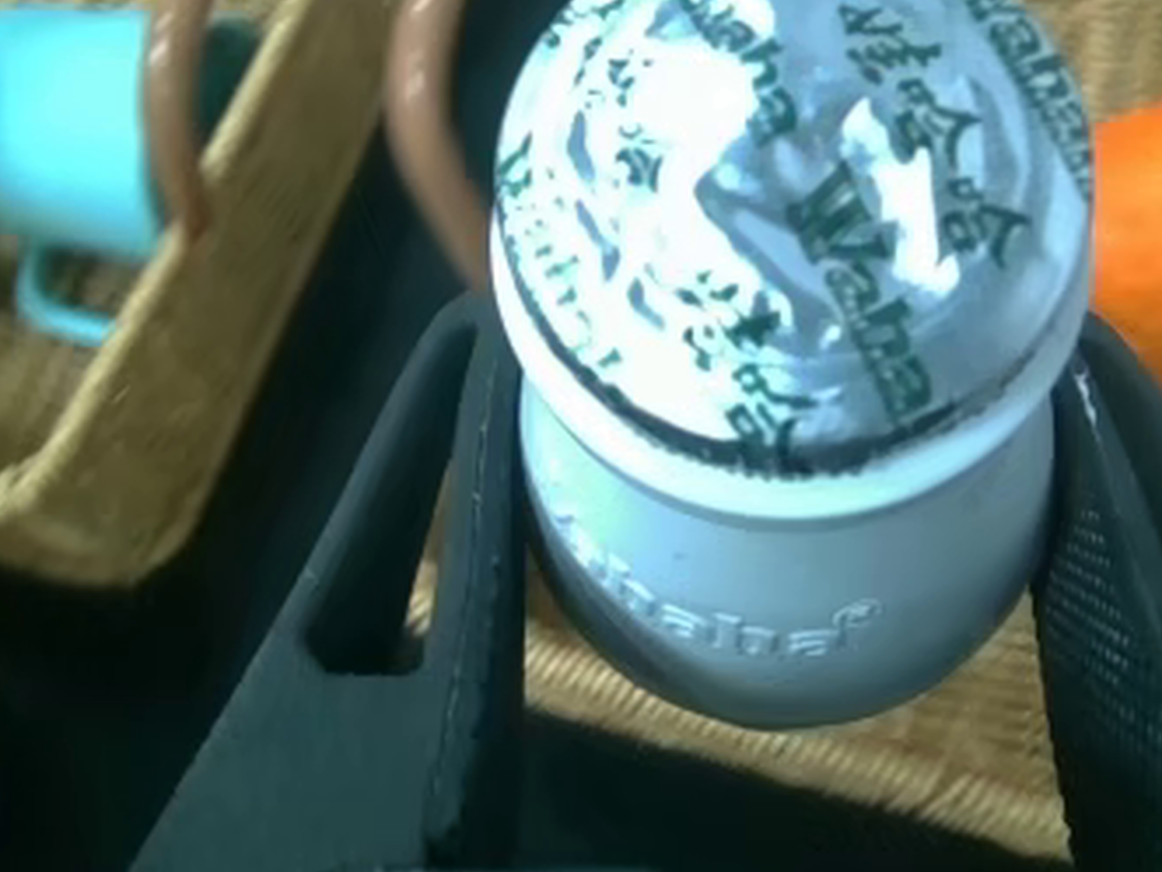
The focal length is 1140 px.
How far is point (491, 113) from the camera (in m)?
0.40
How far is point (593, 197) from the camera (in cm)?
7.1
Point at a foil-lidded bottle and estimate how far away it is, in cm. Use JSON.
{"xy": [796, 180], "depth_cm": 6.9}
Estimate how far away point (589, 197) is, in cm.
7.1
